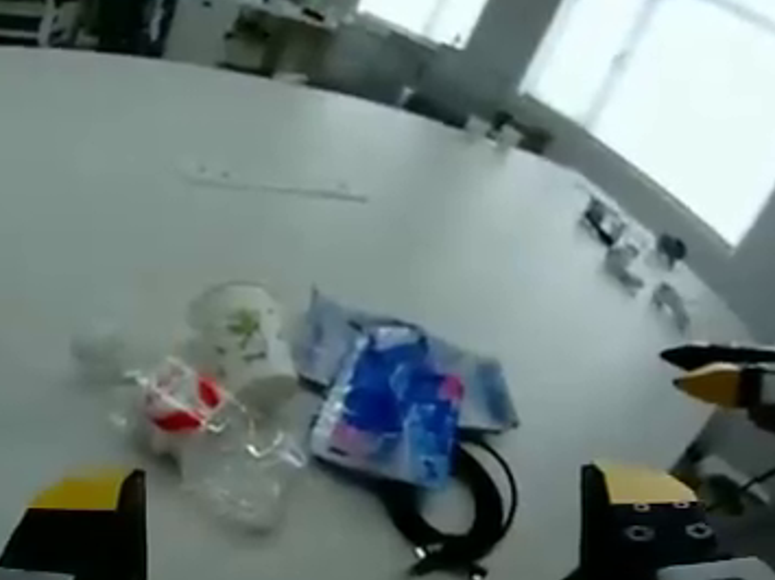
(1) If the blue packet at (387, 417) were picked up and set down at the paper cup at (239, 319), which way would it have moved across the image: left or right?
Solution: left
(2) To get to the blue packet, does the paper cup need to travel up or down in the frame?
Solution: down
(3) Is the blue packet over 15 cm wide? Reply YES or NO.
Solution: NO
